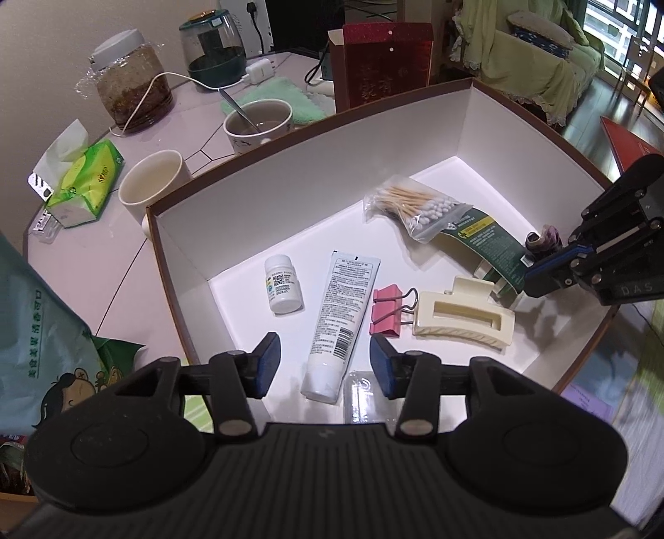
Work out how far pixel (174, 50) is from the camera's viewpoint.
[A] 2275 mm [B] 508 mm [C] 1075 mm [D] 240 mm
[B]
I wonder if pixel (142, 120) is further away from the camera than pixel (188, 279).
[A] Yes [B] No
[A]
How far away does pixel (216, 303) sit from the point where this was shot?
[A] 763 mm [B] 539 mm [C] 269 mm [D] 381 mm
[C]
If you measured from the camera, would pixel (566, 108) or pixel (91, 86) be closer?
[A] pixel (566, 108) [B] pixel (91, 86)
[B]
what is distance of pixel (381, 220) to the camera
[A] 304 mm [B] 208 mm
[A]
